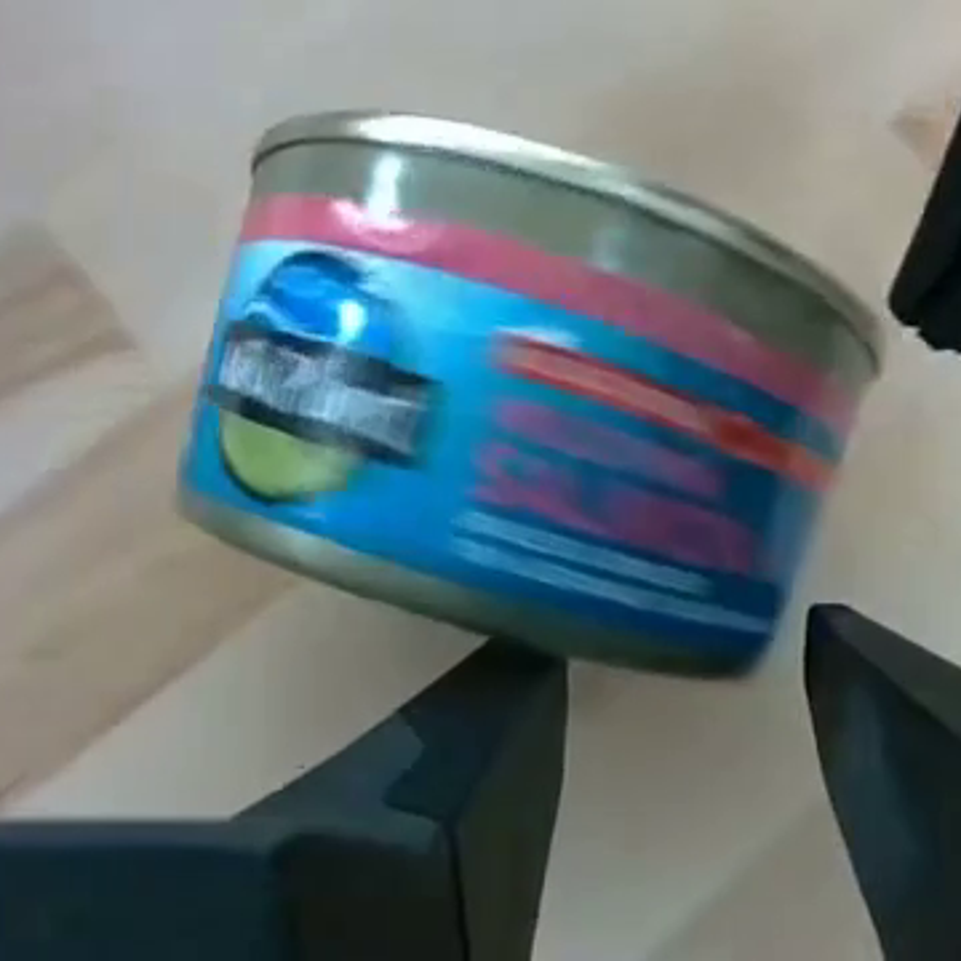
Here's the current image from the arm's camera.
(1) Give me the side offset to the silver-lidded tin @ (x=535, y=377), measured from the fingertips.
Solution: Probably 17 mm to the left.
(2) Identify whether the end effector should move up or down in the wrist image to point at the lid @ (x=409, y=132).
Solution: Up from the camera's view.
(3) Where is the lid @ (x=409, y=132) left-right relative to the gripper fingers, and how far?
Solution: About 29 mm to the left, I think.
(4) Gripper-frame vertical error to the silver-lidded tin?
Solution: Looks like 38 mm up.
